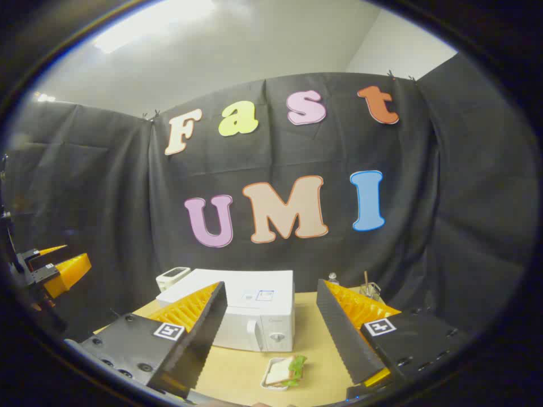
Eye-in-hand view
* **point-to-point distance the bench near (313, 339)–the microwave oven near (251, 314):** 0.310 meters.
* **point-to-point distance the spot at (301, 208)–the spot at (373, 157):** 0.435 meters.
* **point-to-point distance the spot at (369, 176)–the spot at (147, 131):** 1.415 meters.
